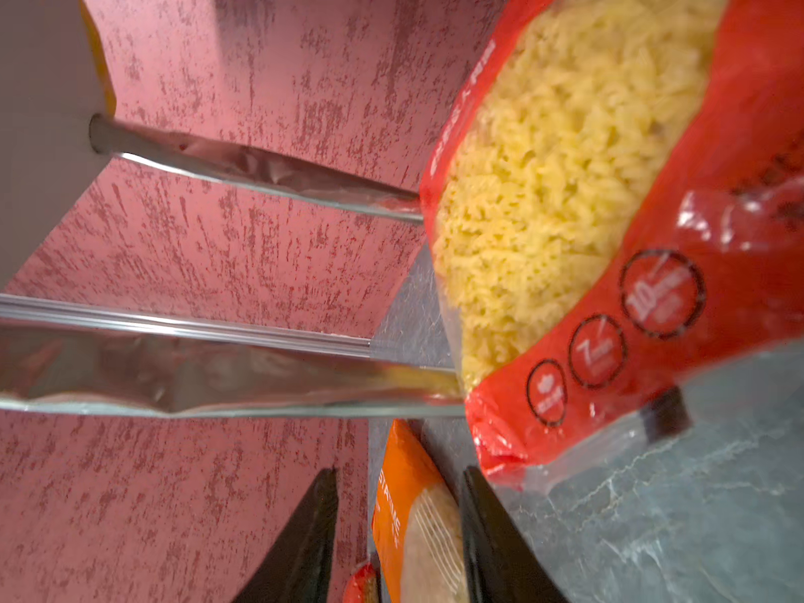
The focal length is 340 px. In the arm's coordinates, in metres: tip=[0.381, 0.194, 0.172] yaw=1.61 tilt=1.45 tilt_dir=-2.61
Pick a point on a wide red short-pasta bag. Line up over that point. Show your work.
Wide red short-pasta bag: at (595, 209)
Spot straight below the gripper: (793, 496)
Offset right in the image ≈ 0.045 m (as if seen from straight overhead; perspective puts the point's pixel left of the landing spot)
Offset up in the image ≈ 0.072 m
Image right, in the arm's axes = (cos(yaw), sin(yaw)) = (cos(1.61), sin(1.61)) = (-0.039, 0.999)
Image up, in the arm's axes = (-sin(yaw), cos(yaw)) = (-0.999, -0.039)
Move = offset right × image right + offset up × image up = 0.045 × (-0.039, 0.999) + 0.072 × (-0.999, -0.039) = (-0.074, 0.042) m
Goal = tip + move = (0.381, 0.194) + (-0.074, 0.042) = (0.307, 0.236) m
Distance to move = √((-0.074)² + 0.042²) = 0.085 m
Lined up before the move (within 0.02 m)? 0.085 ≥ 0.02, so no
